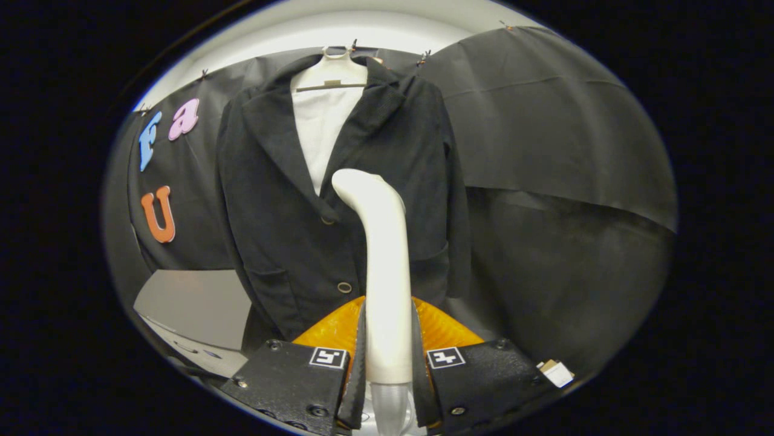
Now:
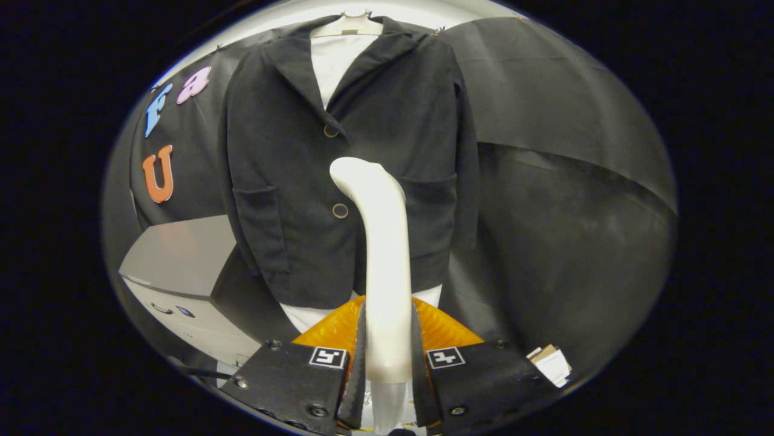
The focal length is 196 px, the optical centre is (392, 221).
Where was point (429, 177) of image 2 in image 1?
[422, 249]
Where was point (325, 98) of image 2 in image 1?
[316, 182]
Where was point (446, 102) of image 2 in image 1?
[436, 169]
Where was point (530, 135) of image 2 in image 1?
[520, 176]
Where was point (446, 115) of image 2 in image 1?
[436, 184]
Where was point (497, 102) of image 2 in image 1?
[486, 142]
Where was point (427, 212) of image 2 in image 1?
[422, 279]
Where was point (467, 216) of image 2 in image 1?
[460, 271]
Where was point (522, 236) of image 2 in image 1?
[516, 272]
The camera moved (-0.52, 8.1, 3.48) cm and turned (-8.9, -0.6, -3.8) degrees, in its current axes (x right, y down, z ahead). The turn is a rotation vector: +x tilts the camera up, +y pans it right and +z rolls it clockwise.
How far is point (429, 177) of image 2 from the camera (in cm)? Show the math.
Match in image 1: (422, 249)
Lens distortion: too large to triangulate
Depth by eye ≈ 27.5 cm
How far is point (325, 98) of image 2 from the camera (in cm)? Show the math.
Match in image 1: (316, 182)
Lens distortion: too large to triangulate
Depth by eye ≈ 19.7 cm
